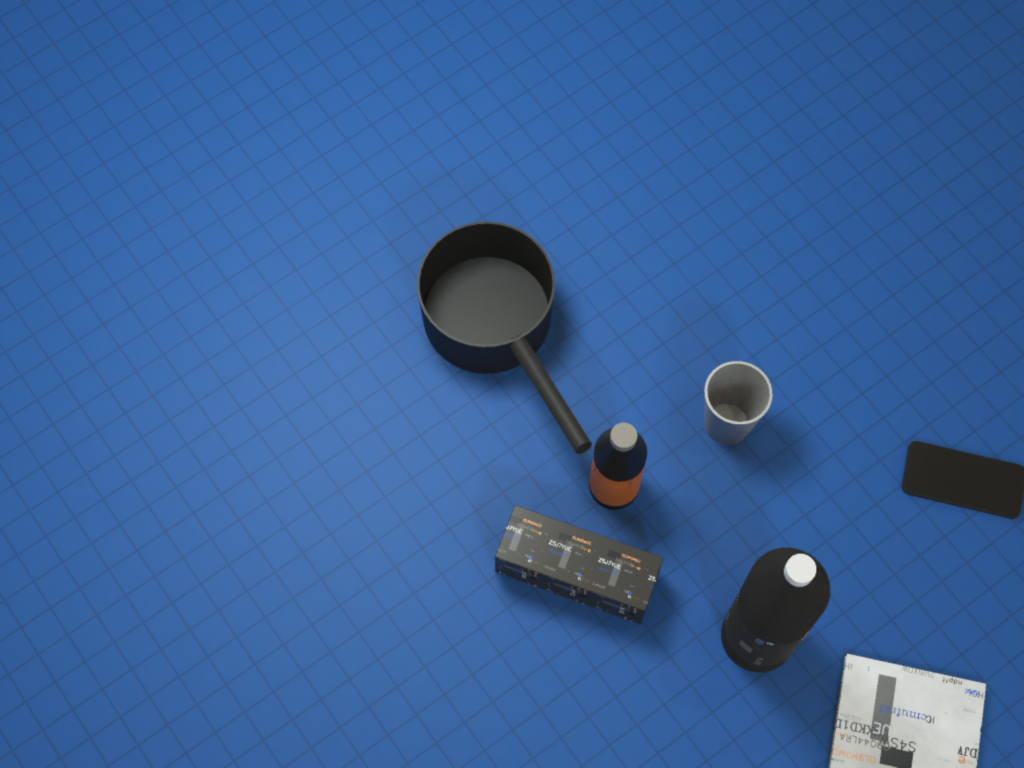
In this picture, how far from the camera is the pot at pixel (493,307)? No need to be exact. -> 7 feet
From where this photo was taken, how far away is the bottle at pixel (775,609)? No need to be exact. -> 6 feet
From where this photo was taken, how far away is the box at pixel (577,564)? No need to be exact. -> 6 feet
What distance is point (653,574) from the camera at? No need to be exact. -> 6 feet
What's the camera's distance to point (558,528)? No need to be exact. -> 6 feet
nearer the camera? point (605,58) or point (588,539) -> point (588,539)
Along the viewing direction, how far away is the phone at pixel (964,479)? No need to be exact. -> 7 feet
